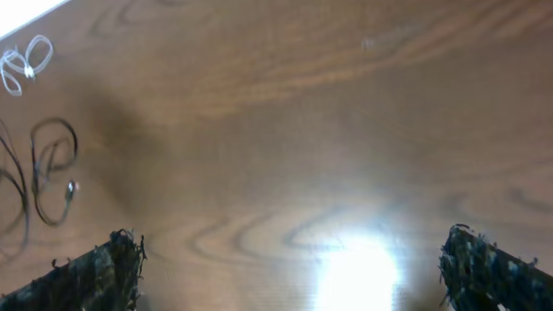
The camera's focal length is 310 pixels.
Distance of the spot at (77, 134) from the lens?
The distance between the camera and the spot at (77, 134) comes out to 689 mm.
Check: the spot at (465, 289) nearer than 100 mm to camera?
Yes
Checking: how far is the spot at (169, 174) from the spot at (465, 289)?
The direct distance between the spot at (169, 174) and the spot at (465, 289) works out to 564 mm.
